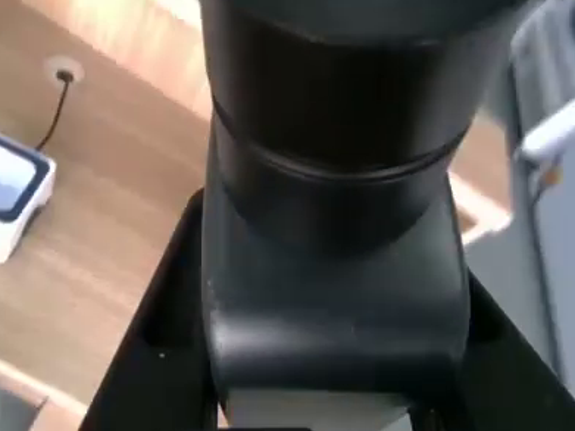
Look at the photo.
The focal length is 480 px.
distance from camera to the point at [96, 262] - 59cm.
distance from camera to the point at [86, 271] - 58cm.
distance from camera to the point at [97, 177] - 64cm.
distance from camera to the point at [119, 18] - 64cm.
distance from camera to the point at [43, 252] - 56cm.
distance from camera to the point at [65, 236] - 58cm.
